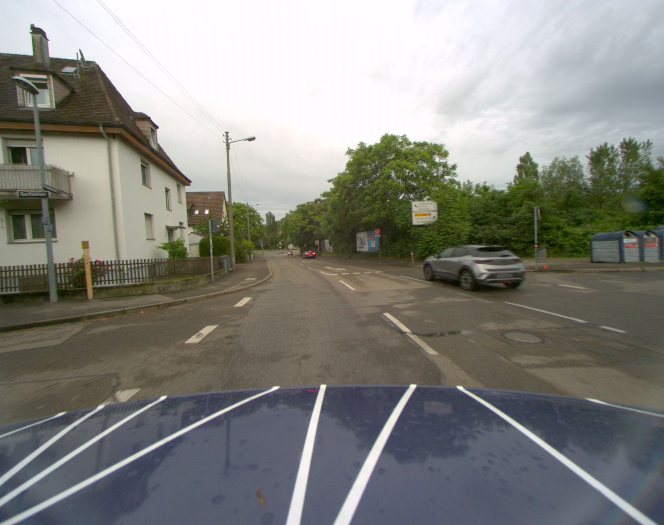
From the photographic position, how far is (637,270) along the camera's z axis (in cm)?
1195

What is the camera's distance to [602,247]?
14.9m

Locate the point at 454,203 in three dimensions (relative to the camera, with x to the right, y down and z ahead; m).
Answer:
(9.26, -4.50, 20.40)

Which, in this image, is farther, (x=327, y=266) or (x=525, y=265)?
(x=327, y=266)

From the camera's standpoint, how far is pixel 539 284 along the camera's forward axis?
7269mm

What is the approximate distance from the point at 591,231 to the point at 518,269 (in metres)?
19.2

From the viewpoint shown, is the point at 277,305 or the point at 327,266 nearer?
the point at 277,305

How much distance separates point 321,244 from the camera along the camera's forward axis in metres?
62.7

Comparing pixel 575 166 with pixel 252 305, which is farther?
pixel 575 166

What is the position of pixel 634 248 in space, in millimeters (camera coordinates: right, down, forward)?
(15278, -737, 13950)

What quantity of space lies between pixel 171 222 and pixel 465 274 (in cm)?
1761

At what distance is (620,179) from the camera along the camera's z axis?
78.7 feet

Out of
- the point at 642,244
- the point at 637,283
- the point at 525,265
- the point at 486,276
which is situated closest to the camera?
the point at 525,265

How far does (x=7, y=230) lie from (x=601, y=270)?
25454 mm

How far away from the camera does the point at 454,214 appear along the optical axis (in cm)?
1960

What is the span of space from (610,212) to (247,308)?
30.5 m

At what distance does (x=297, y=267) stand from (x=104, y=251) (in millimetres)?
15109

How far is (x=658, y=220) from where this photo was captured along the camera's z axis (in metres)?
18.4

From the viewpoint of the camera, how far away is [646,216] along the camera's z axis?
730 inches

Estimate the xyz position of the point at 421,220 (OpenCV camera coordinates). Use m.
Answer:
(6.83, -3.25, 20.57)

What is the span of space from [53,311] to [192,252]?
16.0 metres

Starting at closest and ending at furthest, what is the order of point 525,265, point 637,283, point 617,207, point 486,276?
point 525,265, point 486,276, point 637,283, point 617,207

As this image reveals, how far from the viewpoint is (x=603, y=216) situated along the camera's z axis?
22.4 meters
